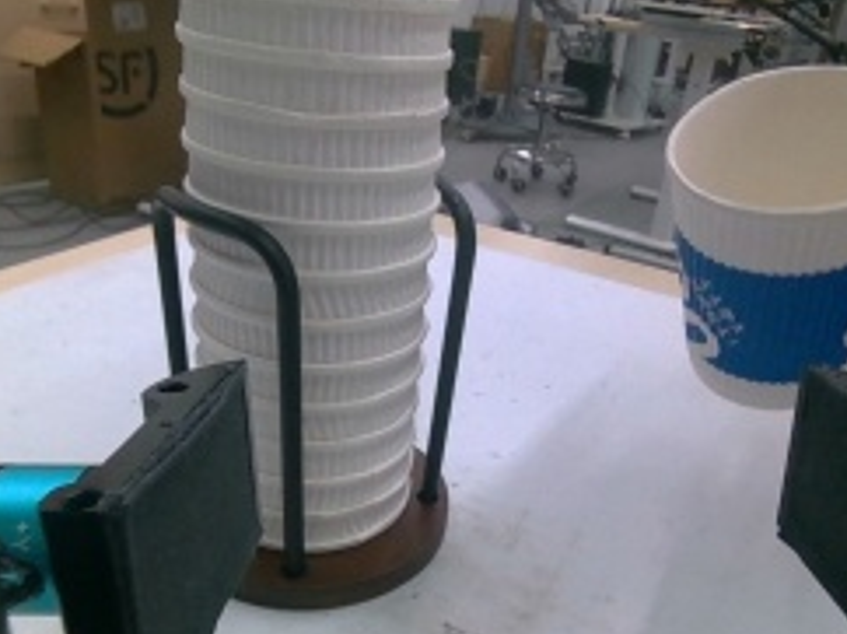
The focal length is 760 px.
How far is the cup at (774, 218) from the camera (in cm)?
23.5
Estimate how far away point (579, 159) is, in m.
3.919
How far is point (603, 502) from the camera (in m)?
0.327
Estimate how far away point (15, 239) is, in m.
2.142
